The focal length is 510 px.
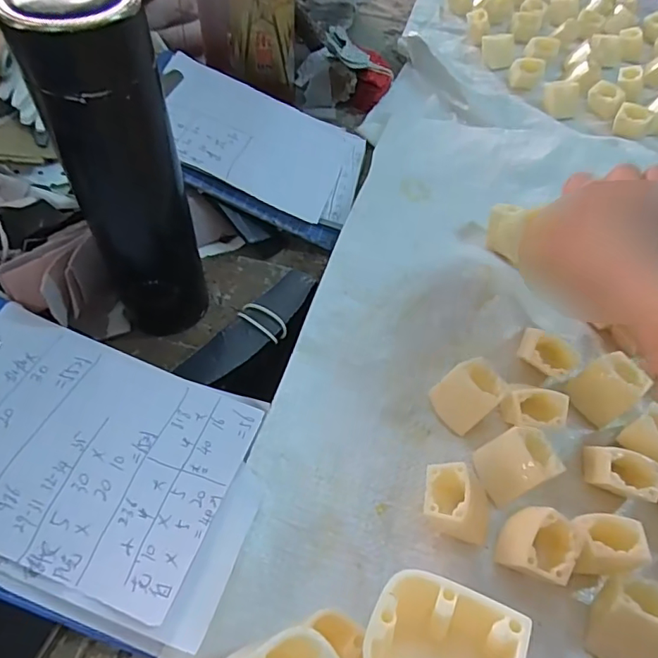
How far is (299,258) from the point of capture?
44.7 centimetres

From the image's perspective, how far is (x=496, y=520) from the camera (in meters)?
0.316

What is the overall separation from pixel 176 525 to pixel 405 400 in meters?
0.171

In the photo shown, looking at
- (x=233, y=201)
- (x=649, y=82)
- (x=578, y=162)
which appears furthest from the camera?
(x=649, y=82)

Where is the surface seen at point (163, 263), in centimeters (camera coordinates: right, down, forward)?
(-11.1, -4.4, 34.2)

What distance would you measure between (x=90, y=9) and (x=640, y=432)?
394 millimetres

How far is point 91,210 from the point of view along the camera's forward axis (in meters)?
0.307

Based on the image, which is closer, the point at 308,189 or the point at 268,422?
the point at 268,422

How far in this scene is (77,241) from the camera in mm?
346

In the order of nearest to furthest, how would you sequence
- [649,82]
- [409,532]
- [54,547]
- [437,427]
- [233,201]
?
[54,547]
[409,532]
[437,427]
[233,201]
[649,82]

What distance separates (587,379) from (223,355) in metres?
0.265

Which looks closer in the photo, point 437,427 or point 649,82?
point 437,427

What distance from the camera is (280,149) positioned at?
1.556 feet

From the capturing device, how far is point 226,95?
0.487 m

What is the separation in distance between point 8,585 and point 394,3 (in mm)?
837

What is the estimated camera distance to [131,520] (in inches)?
11.26

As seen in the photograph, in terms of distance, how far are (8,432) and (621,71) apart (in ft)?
2.397

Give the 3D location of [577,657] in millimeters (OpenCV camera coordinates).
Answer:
(134, 178, 274)

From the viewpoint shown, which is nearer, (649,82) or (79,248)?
(79,248)

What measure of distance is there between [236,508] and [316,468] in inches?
2.27

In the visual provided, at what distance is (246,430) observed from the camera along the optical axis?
32.4cm

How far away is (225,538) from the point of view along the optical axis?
0.933 feet

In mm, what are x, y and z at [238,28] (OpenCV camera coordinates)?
(-91, -302, 510)
